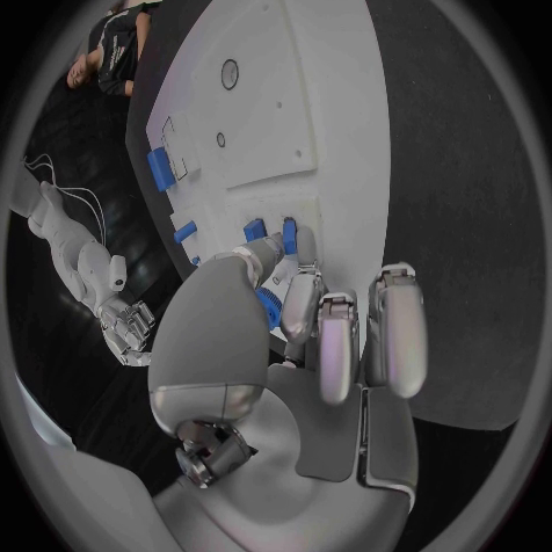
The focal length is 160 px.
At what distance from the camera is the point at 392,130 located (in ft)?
0.199

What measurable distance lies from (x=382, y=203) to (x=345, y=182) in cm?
2.8

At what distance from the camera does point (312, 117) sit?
8.3 cm

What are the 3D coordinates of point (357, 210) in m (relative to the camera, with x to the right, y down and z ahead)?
(0.059, -0.038, 0.100)

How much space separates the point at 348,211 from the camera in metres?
0.105

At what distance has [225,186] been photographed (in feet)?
0.510

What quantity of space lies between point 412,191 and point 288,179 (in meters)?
0.093

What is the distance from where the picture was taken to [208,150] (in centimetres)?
14.7

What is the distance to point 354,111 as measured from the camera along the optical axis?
0.067 metres

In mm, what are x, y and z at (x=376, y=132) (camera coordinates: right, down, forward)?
(60, -69, 67)

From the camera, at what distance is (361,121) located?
0.224ft

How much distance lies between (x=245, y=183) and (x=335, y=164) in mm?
93

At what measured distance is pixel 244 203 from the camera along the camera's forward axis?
152 millimetres

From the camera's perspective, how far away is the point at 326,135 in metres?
0.085

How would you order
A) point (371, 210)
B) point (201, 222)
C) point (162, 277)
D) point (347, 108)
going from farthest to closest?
point (162, 277) → point (201, 222) → point (371, 210) → point (347, 108)

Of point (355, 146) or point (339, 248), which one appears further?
point (339, 248)

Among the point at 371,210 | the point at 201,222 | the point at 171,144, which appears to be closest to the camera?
the point at 371,210

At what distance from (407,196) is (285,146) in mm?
88

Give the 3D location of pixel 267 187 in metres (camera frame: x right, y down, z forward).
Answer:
(-0.008, -0.065, 0.136)

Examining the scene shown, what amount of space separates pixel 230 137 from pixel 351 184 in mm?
112

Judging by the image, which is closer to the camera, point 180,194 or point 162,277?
point 180,194

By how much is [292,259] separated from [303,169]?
0.074 m

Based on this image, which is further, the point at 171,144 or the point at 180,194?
the point at 180,194
